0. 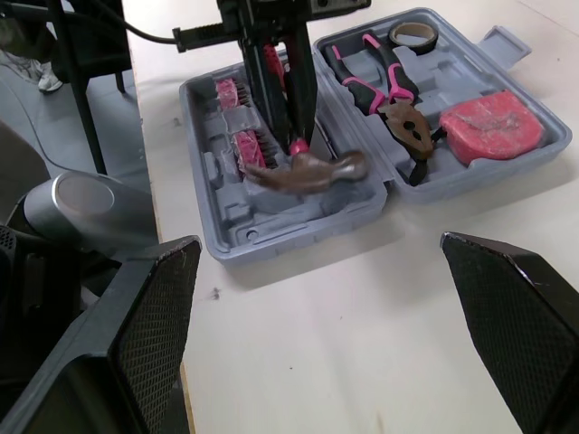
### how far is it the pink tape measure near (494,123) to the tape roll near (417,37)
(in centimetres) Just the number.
14.2

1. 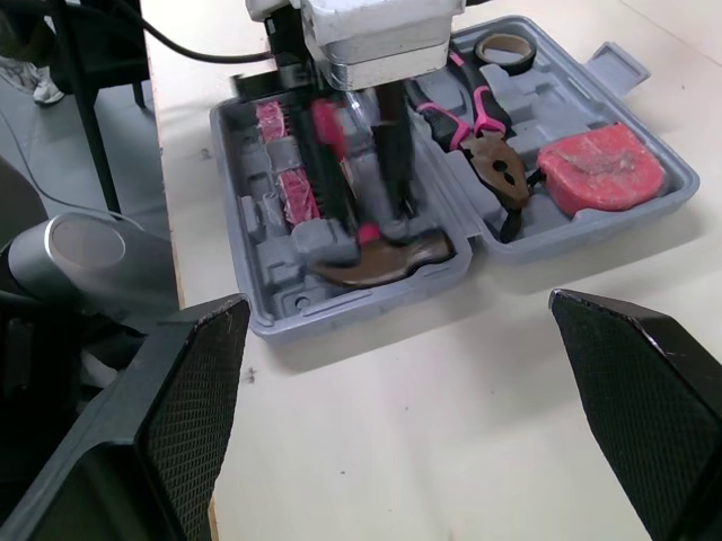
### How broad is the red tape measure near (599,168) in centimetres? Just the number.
6.0

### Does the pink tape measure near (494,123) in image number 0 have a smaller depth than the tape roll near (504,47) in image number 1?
Yep.

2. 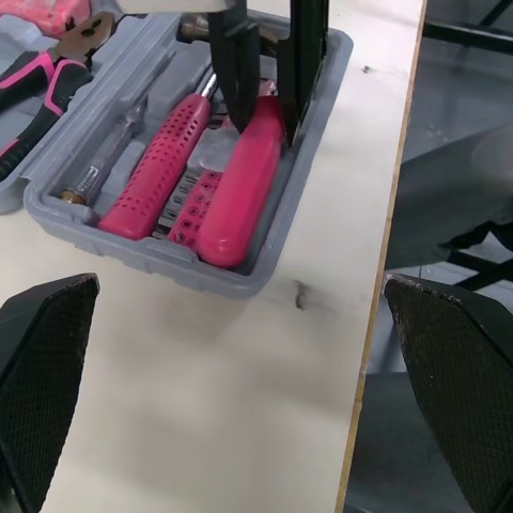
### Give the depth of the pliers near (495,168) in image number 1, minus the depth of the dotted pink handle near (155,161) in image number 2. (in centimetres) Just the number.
5.2

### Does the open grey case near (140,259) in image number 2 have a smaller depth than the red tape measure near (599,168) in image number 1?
Yep.

